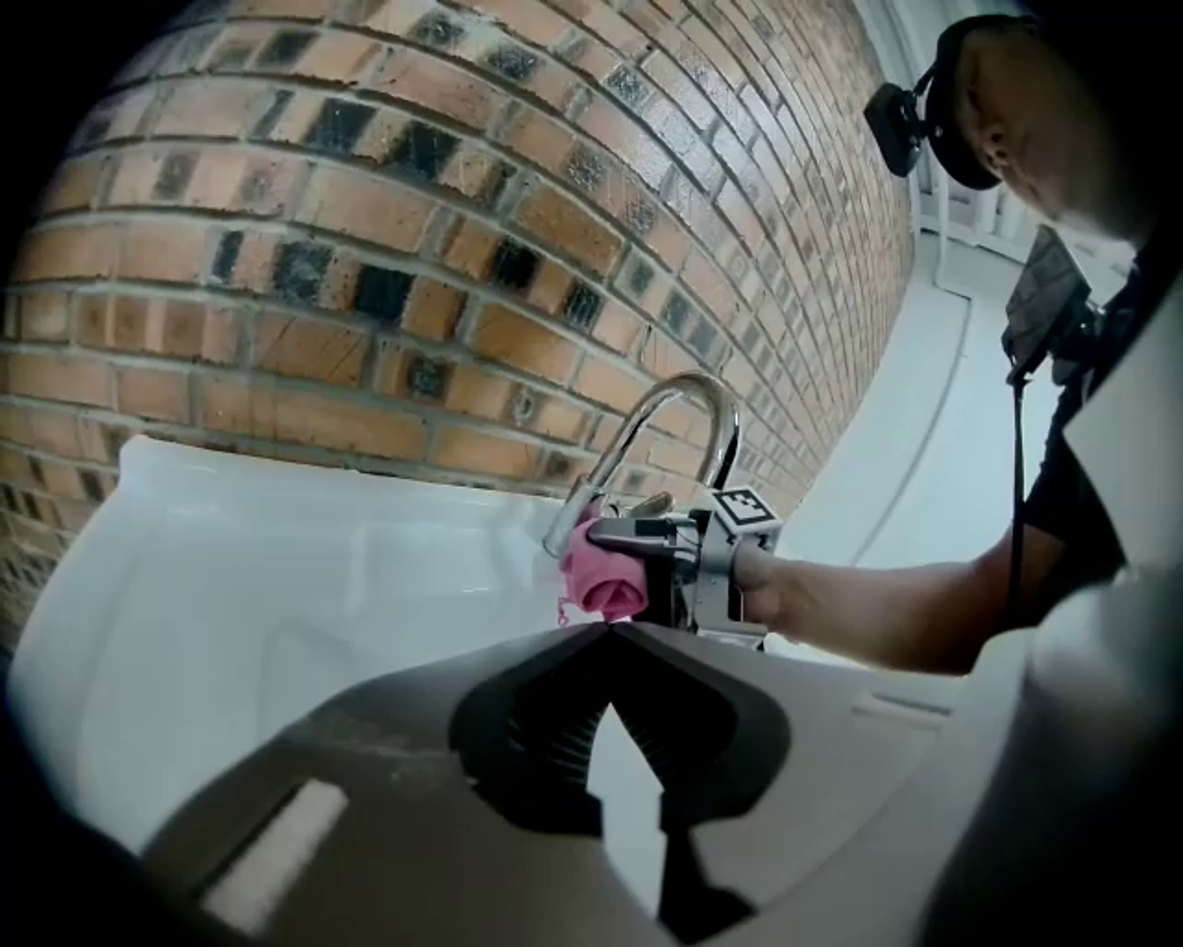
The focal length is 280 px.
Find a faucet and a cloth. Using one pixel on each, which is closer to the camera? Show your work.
Faucet: at (588, 489), depth: about 31.3 cm
Cloth: at (605, 579), depth: about 24.0 cm
Depths: 24.0 < 31.3
Closer to the camera: cloth
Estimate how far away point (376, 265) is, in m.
0.155
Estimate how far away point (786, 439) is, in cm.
71.1
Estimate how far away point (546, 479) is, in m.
0.367
